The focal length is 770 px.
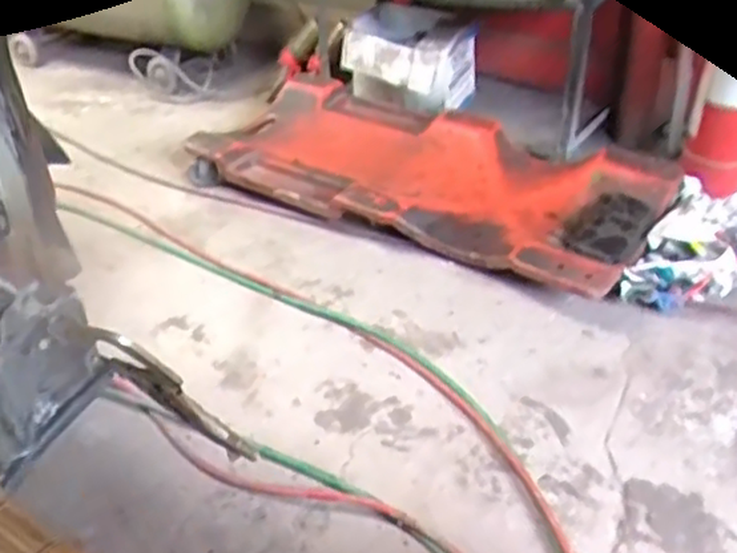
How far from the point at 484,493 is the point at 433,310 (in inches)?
15.23

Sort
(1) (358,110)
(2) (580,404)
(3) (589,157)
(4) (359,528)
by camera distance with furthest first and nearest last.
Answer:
(1) (358,110) → (3) (589,157) → (2) (580,404) → (4) (359,528)

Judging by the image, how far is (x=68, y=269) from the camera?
1.840 feet

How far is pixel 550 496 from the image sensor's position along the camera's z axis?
1027mm

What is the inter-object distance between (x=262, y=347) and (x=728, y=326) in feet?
2.590

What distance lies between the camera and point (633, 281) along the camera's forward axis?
52.12 inches

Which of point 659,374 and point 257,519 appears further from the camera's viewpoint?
point 659,374

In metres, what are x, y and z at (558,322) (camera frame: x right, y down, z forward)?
(0.326, 0.079, 1.315)

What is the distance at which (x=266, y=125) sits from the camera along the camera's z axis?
1895 millimetres

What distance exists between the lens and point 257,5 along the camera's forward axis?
86.91 inches

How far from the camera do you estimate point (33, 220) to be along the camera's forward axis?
534 millimetres

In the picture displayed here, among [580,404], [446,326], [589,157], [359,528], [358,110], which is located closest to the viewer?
[359,528]

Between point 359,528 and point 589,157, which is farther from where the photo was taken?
point 589,157

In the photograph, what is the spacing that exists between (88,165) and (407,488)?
1287 mm

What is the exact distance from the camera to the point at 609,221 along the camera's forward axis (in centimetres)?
137.7

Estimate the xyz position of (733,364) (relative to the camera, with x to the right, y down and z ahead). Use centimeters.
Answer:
(61.6, 14.9, 129.1)

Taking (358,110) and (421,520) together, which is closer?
(421,520)

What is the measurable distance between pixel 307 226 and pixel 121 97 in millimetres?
923

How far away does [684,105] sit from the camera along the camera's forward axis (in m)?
1.605

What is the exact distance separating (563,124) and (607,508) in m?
0.905

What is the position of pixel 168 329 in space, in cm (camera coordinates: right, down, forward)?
(-34.6, 9.1, 132.1)

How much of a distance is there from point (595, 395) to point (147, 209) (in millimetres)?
1022

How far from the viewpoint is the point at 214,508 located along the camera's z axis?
0.992m
